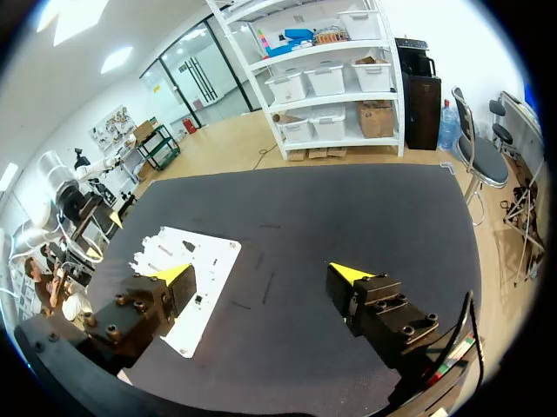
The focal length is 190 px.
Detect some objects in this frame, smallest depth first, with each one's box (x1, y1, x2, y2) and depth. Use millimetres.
white board: [131, 227, 241, 358], 355 mm
white plastic bin: [352, 62, 391, 92], 877 mm
white plastic bin: [304, 61, 345, 96], 1045 mm
white metal shelf: [269, 80, 398, 113], 1061 mm
cardboard box: [357, 100, 393, 138], 1124 mm
white plastic bin: [265, 68, 308, 103], 1190 mm
white plastic bin: [309, 104, 346, 141], 1298 mm
white metal shelf: [283, 122, 399, 151], 1331 mm
cardboard box: [327, 147, 347, 157], 1477 mm
white plastic bin: [277, 109, 314, 143], 1483 mm
cardboard box: [309, 148, 327, 159], 1569 mm
cardboard box: [287, 149, 306, 162], 1661 mm
cardboard box: [133, 121, 154, 143], 2695 mm
cardboard box: [137, 162, 156, 182], 3073 mm
red fire extinguisher: [183, 118, 197, 134], 3408 mm

